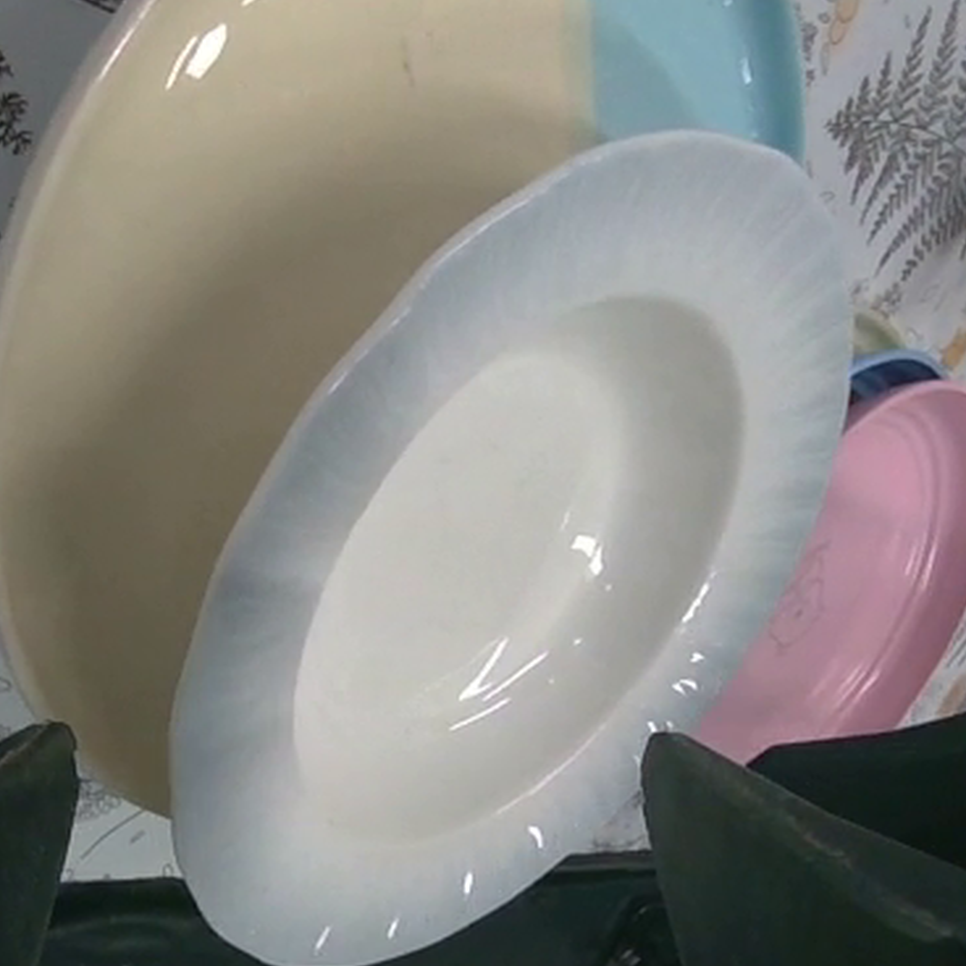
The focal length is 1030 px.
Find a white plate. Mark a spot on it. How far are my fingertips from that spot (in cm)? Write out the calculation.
Where the fingertips would meet: at (355, 751), depth ~ 14.9 cm
White plate: at (518, 539), depth ~ 24.6 cm
Ahead = object depth - fingertip depth = 24.6 - 14.9 = 9.7 cm
Right of the fingertips ~ 3.8 cm
Down from the fingertips ~ -3.9 cm
Total distance = sqrt(ahead**2 + right**2 + down**2) = sqrt(9.7**2 + 3.8**2 + (-3.9)**2) = 11.1 cm
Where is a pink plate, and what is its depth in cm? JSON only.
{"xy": [867, 618], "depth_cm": 45.6}
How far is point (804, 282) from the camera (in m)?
0.20
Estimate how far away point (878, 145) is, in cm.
35.6
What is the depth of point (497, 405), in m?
0.22
